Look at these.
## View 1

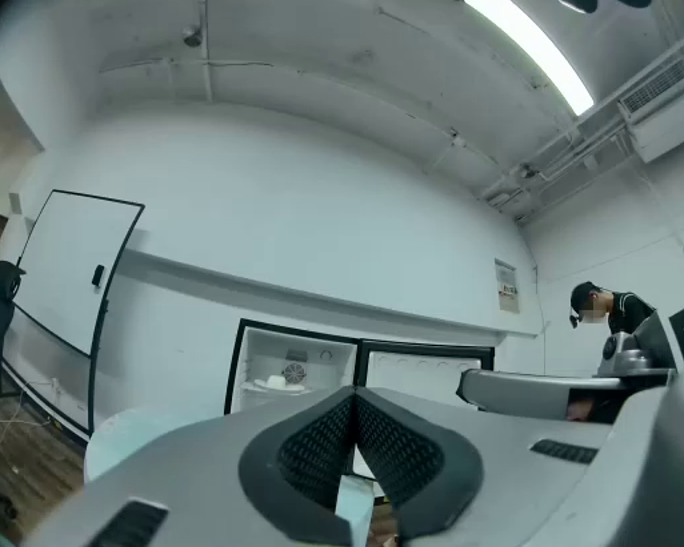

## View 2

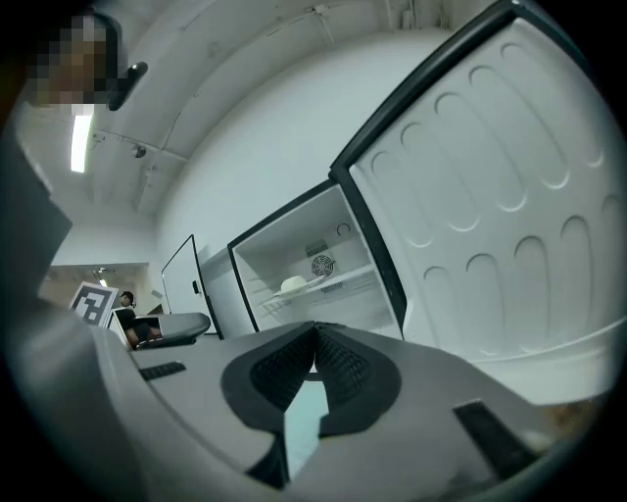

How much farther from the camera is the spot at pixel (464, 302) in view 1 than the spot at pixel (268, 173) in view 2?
0.51 meters
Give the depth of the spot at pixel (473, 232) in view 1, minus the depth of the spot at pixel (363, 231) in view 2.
1.56 meters
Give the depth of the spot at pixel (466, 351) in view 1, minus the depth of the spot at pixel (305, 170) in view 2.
-0.37 meters
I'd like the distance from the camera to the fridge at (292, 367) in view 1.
0.77 meters
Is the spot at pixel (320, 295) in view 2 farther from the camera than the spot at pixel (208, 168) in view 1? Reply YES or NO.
NO
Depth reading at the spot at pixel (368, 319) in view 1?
1.33 meters
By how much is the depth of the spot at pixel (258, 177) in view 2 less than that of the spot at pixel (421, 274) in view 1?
0.44 meters
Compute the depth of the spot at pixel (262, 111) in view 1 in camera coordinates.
1.59 meters
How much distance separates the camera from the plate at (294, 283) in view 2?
0.41 meters
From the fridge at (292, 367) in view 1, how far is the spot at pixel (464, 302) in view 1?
1.41 meters
